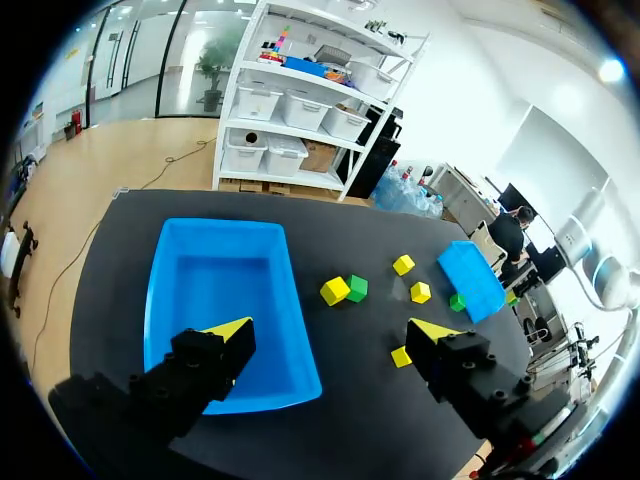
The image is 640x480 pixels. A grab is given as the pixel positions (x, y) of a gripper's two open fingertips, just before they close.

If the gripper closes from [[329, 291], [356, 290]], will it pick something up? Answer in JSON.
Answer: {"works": false, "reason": "too_narrow"}

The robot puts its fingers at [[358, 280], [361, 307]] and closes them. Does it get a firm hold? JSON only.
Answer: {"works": true}

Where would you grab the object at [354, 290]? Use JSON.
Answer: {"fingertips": [[345, 270], [346, 313]]}

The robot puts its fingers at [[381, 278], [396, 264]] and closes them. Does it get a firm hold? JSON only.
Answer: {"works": false, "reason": "finger_hits_object"}

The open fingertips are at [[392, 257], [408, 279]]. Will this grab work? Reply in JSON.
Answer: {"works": true}

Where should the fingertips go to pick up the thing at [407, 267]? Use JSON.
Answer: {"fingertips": [[392, 254], [410, 281]]}

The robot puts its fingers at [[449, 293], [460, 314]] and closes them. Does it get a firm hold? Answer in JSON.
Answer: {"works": true}

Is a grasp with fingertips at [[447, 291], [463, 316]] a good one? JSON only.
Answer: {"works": true}

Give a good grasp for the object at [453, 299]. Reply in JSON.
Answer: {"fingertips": [[451, 294], [458, 314]]}

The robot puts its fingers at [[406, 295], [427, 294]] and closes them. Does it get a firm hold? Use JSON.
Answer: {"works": true}

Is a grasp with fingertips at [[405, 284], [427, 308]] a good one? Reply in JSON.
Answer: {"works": true}

